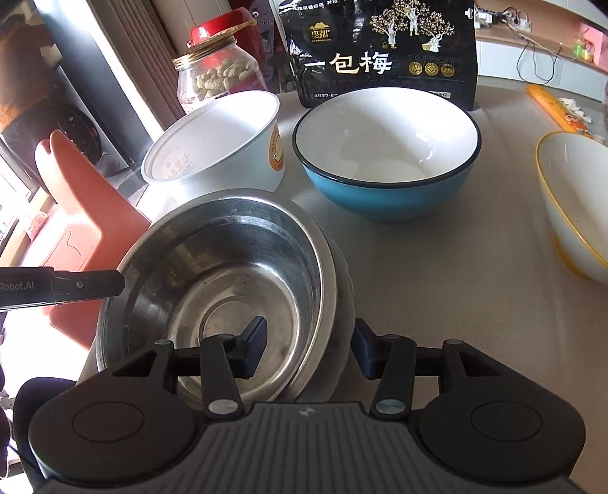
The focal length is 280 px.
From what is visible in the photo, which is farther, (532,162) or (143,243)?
(532,162)

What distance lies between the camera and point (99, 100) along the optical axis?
1.01m

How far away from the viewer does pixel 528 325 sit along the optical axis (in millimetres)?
152

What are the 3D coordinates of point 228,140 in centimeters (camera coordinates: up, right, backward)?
(13.8, -9.5, -31.1)

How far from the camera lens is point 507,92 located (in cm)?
30.8

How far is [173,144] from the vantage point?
278mm

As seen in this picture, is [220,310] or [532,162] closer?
[220,310]

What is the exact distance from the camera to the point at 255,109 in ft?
0.89

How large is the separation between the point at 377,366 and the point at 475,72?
1.154 ft

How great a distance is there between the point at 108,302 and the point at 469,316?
24.0 cm

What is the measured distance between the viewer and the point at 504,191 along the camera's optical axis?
8.49 inches

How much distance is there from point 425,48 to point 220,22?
3.032 ft

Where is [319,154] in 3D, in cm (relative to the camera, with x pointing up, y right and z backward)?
(8.2, 1.0, -21.8)

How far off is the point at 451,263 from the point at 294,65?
318 millimetres

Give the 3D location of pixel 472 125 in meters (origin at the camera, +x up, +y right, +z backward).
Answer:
(0.097, 0.124, -0.169)

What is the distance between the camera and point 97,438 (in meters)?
0.04

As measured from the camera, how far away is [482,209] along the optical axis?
0.21m

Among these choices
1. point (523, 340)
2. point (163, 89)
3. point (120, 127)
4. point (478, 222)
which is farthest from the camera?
point (120, 127)

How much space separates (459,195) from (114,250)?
2.166ft

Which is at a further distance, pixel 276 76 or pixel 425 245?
pixel 276 76

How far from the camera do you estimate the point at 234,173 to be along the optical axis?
0.712 feet

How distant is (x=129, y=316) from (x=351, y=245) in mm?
172

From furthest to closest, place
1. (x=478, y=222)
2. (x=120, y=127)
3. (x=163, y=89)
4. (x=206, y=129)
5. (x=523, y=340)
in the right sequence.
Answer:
(x=120, y=127) > (x=163, y=89) > (x=206, y=129) > (x=478, y=222) > (x=523, y=340)
